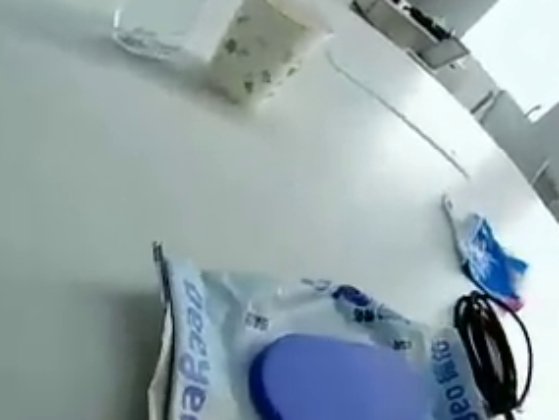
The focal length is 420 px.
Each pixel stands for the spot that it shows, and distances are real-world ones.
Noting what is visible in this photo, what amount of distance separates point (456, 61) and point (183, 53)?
3.45 metres

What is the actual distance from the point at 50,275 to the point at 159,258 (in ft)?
0.15

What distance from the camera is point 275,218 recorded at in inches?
9.32

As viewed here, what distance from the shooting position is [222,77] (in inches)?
11.09

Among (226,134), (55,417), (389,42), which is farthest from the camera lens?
(389,42)

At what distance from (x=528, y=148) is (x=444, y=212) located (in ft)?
5.37

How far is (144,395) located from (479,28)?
15.626 ft

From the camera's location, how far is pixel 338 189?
0.30m

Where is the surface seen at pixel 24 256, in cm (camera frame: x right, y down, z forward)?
(-9.5, 1.4, 13.4)

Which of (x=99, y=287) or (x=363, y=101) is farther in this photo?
(x=363, y=101)

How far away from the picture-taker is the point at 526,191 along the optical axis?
1115 mm

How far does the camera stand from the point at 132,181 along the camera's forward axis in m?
0.19

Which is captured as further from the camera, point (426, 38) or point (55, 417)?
point (426, 38)

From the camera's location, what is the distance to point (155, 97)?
0.803ft

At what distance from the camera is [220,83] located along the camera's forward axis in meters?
0.28

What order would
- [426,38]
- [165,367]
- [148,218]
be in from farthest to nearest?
1. [426,38]
2. [148,218]
3. [165,367]

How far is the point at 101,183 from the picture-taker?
0.583ft

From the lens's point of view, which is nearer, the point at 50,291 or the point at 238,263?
the point at 50,291

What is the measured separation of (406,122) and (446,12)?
15.493 feet

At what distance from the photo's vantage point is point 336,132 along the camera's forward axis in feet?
1.21

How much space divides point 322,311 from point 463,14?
493.8cm

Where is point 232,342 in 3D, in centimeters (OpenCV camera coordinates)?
(-1.9, 5.4, 16.3)

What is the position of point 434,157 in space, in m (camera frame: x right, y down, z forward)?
(0.212, -0.078, 0.538)
